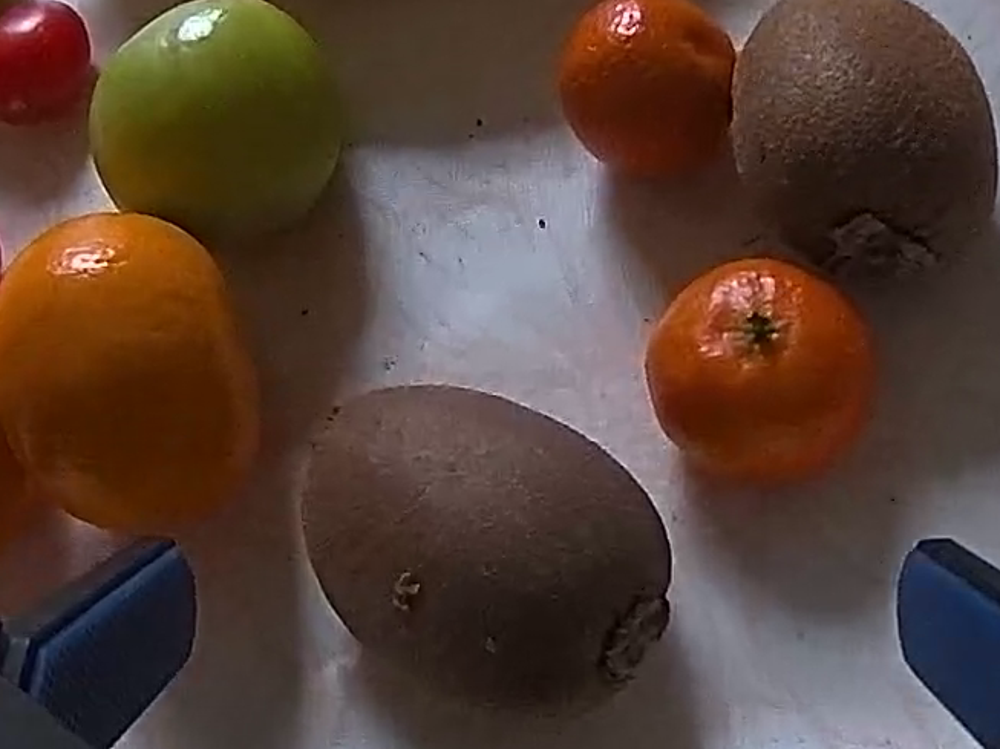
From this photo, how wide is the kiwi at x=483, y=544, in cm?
Approximately 4.5 cm.
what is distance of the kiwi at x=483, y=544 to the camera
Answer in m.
Somewhere near 0.167 m.
